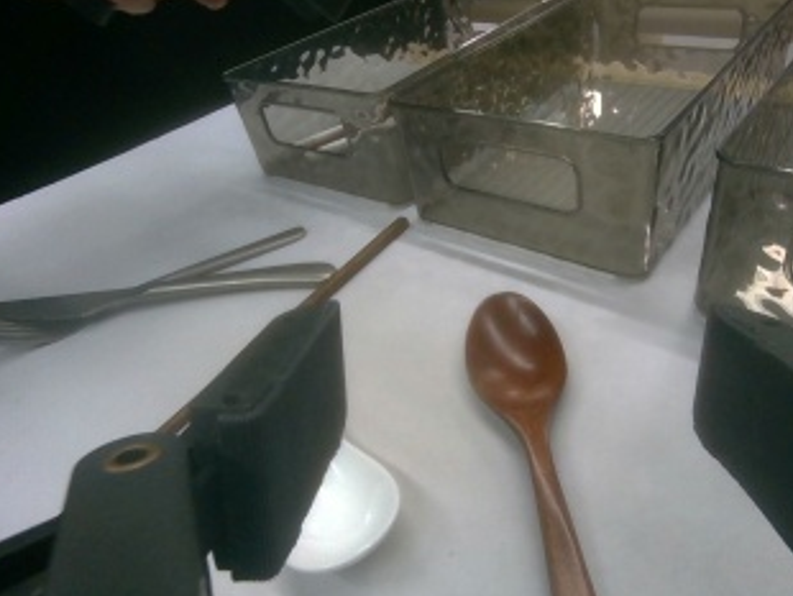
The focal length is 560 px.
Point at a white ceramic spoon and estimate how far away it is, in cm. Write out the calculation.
Location: (346, 512)
Edges: (323, 572), (377, 462)
Apparent span = sqrt((377 - 323)^2 + (572 - 462)^2) = 123 px
Real span ≈ 4.0 cm
Depth = focal length * real span / apparent span = 560 * 4.0 / 123 = 18.2 cm
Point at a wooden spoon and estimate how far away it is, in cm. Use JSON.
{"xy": [518, 364], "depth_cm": 22.3}
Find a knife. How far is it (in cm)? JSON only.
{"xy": [121, 298], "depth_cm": 31.6}
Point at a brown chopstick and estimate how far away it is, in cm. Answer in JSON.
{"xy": [351, 267], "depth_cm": 31.6}
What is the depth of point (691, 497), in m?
0.190
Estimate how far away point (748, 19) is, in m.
0.400
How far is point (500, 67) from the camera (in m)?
0.398
